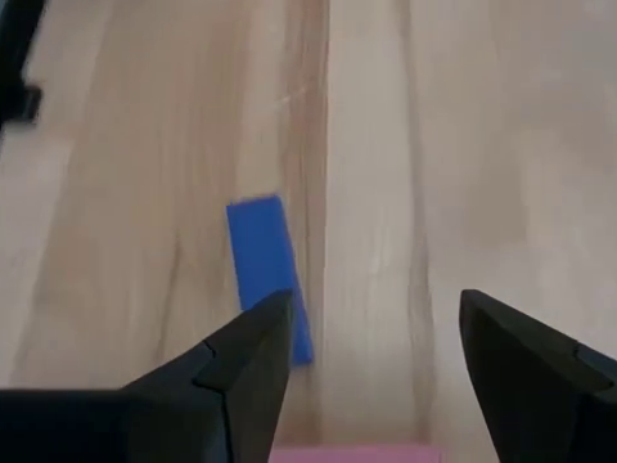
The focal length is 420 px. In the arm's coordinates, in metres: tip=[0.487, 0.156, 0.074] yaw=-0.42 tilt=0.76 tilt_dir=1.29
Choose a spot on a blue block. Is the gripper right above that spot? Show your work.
Blue block: pixel (260, 236)
Spot straight below the gripper: (389, 344)
Error right in the image ~ -0.054 m
Error up in the image ~ 0.046 m
Image right, in the arm's axes = (cos(yaw), sin(yaw)) = (cos(-0.42), sin(-0.42)) = (0.913, -0.408)
Image up, in the arm's axes = (-sin(yaw), cos(yaw)) = (0.408, 0.913)
Move = error right * image right + error up * image up = -0.054 * (0.913, -0.408) + 0.046 * (0.408, 0.913) = (-0.031, 0.064) m
New position = tip + move = (0.487, 0.156) + (-0.031, 0.064) = (0.456, 0.220) m
Length of the move = sqrt((-0.031)**2 + 0.064**2) = 0.071 m
Lined up (within 0.02 m)? 0.071 >= 0.02, so no
